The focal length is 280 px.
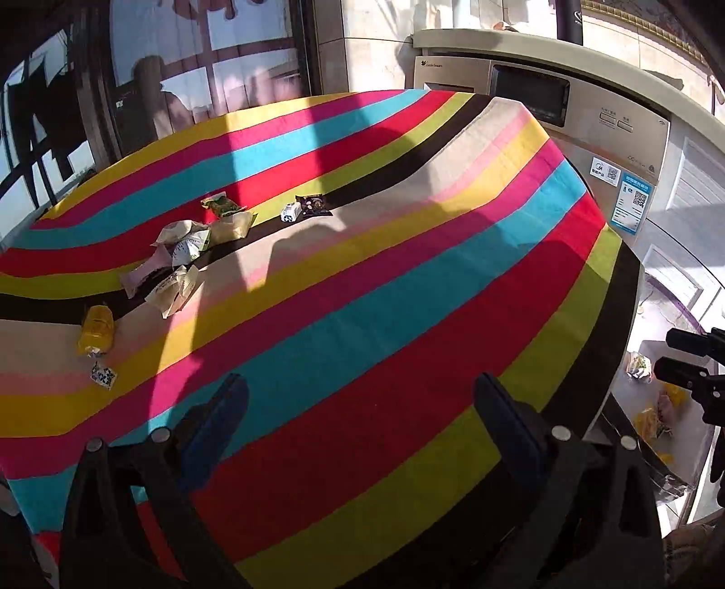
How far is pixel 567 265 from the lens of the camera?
26.6cm

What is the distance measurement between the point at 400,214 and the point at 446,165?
151 millimetres

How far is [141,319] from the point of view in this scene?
25.1 cm

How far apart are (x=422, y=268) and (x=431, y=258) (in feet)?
0.068

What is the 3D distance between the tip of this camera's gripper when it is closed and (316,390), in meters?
0.071

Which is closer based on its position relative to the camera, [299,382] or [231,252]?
[299,382]

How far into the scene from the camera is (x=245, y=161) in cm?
40.8

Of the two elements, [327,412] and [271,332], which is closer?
[327,412]

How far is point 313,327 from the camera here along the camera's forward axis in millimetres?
229

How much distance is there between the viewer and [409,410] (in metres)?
0.172

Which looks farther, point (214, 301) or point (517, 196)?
point (517, 196)

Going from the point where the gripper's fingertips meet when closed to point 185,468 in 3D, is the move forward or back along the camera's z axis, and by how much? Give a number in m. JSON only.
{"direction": "back", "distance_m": 0.075}

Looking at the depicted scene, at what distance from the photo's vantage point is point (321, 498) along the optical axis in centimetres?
13.3

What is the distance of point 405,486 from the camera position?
136 millimetres

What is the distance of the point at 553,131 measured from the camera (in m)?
0.359

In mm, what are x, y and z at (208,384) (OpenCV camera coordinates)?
(-123, 69, 192)

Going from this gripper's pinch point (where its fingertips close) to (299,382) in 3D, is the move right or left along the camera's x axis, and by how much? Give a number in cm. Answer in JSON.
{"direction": "left", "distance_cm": 4.5}

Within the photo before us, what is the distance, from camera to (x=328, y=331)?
22.5 cm

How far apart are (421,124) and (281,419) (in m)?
0.527

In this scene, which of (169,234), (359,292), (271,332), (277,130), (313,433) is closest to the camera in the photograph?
(313,433)

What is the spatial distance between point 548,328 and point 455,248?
135mm

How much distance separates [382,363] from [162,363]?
0.658 feet

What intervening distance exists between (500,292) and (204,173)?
46.0 cm

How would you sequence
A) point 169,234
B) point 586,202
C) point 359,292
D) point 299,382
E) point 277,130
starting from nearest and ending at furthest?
point 299,382 → point 359,292 → point 169,234 → point 586,202 → point 277,130

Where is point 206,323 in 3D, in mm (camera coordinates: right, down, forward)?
(-150, 24, 241)

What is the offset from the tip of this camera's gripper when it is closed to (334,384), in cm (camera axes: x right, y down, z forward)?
(-1.9, 2.6, 5.9)

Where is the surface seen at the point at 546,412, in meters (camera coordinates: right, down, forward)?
(0.132, 0.082, 0.156)
